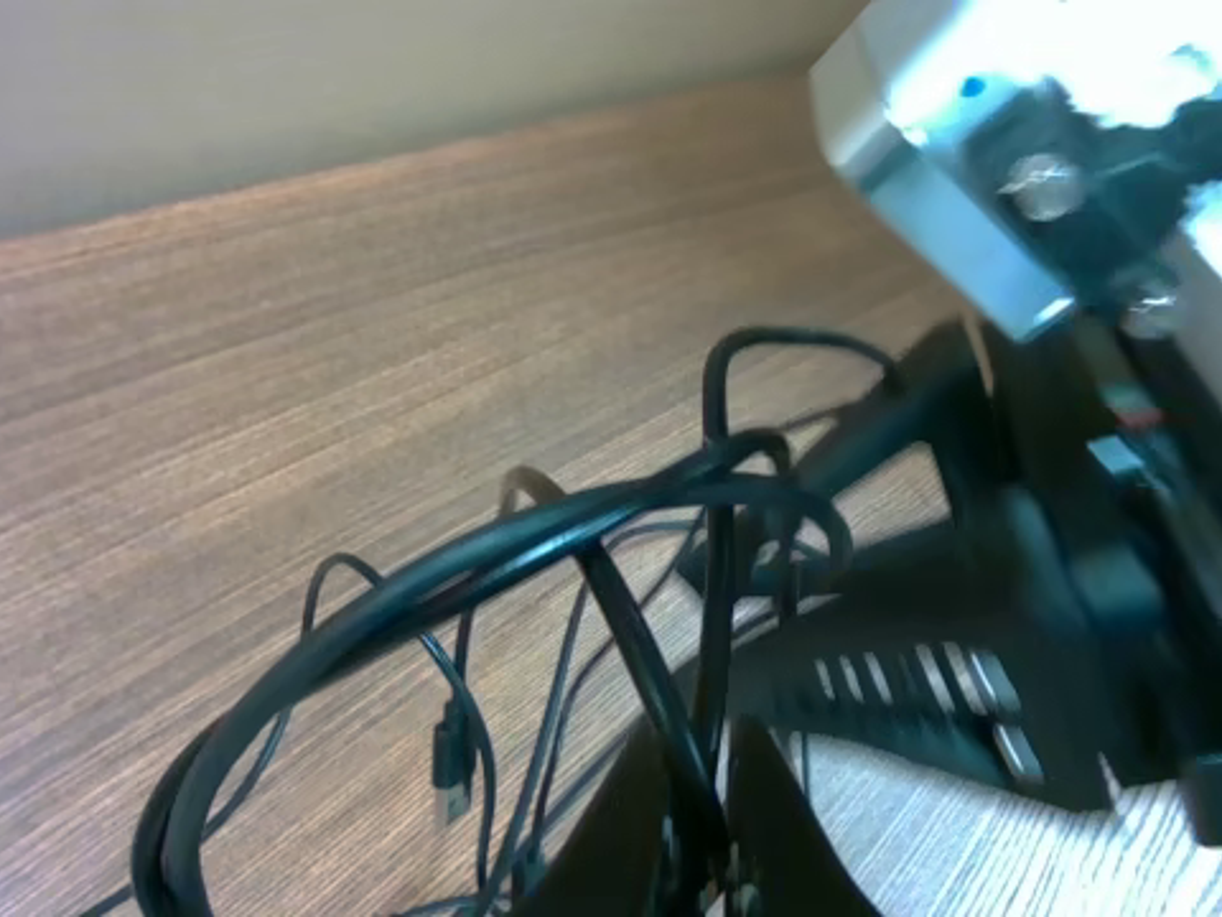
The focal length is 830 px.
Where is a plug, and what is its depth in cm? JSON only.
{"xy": [449, 737], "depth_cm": 33.1}
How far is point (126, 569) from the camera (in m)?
0.318
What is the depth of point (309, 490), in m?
0.365
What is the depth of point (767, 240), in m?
0.610
